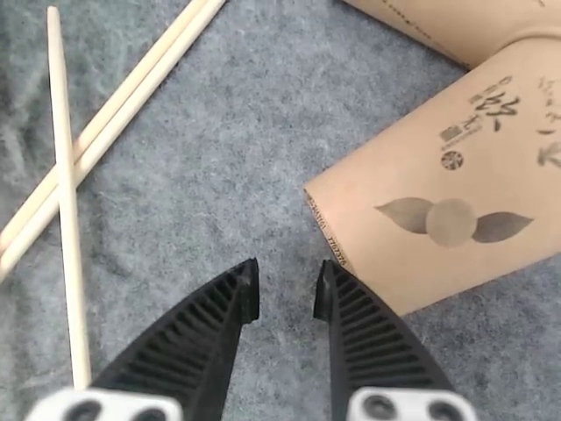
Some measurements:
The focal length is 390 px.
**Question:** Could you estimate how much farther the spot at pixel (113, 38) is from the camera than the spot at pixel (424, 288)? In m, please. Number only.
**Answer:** 0.055

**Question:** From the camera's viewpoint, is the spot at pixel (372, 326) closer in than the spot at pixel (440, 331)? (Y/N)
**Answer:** Y.

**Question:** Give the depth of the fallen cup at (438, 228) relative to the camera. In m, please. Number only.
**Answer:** 0.109

